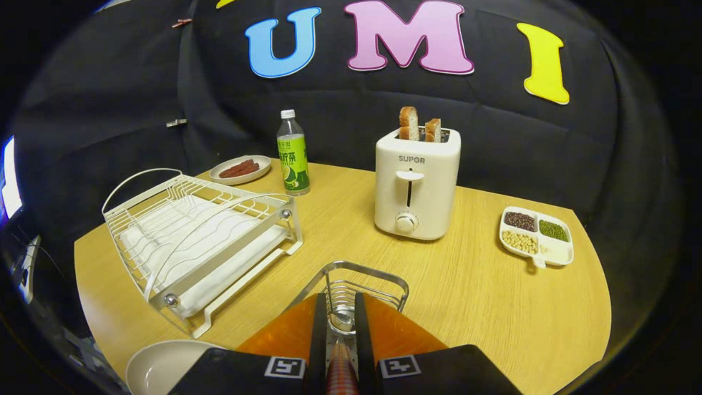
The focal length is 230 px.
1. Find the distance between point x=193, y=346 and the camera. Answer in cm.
Roughly 15.3 centimetres
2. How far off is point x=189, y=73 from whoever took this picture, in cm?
Roughly 76.0 centimetres
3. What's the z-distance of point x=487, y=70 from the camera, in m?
Roughly 0.442 metres
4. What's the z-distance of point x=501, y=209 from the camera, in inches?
Roughly 17.5 inches
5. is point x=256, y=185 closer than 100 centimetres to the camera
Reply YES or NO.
YES
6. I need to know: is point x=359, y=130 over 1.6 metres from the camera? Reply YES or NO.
NO
